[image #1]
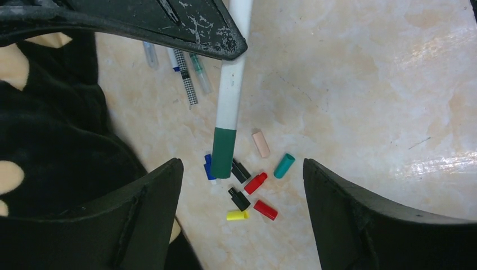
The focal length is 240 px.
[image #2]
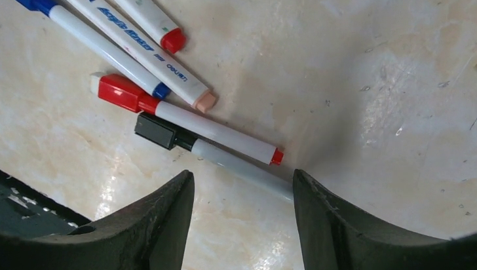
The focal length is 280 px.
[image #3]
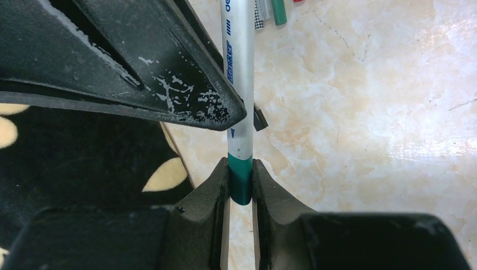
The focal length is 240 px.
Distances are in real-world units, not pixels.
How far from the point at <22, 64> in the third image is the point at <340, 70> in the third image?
The distance is about 23.8 cm.
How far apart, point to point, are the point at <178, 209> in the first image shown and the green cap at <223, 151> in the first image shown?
Just about 29.0 cm.
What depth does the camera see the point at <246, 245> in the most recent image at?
It's about 39.0 cm away.
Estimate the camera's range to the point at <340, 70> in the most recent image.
The camera is 23.9 cm from the point at <340, 70> in the most recent image.
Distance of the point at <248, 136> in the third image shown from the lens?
I'd say 11.2 cm.
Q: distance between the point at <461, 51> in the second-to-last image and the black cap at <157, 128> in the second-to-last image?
About 14.7 cm apart.
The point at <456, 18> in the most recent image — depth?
18.6 cm or so.
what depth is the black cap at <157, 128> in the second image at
About 15.5 cm from the camera.
